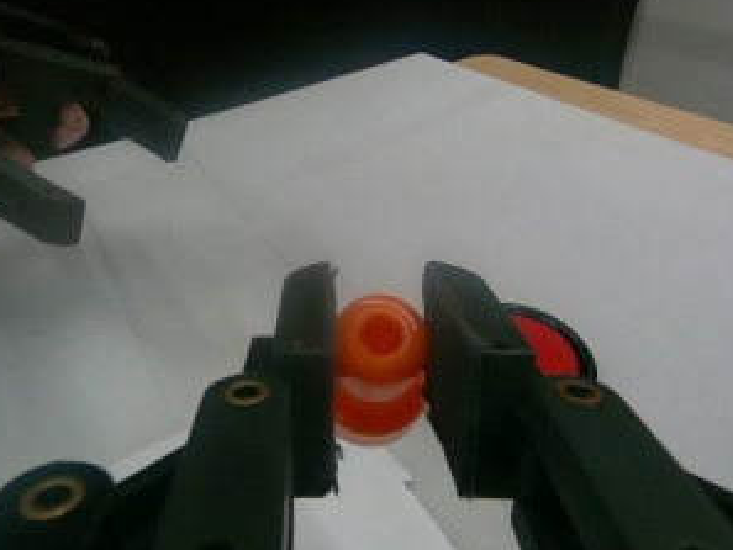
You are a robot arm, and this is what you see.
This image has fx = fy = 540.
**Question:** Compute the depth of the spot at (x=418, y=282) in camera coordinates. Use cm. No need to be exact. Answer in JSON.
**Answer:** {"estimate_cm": 29}

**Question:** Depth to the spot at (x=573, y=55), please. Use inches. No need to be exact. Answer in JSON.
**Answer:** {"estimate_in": 49}

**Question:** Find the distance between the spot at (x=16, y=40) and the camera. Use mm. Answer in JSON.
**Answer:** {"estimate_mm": 225}

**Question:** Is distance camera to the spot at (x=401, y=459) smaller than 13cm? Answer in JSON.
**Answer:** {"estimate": false}

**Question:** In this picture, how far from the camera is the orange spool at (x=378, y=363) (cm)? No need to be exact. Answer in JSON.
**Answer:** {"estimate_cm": 9}

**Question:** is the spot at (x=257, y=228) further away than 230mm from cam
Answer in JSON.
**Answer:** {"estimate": true}

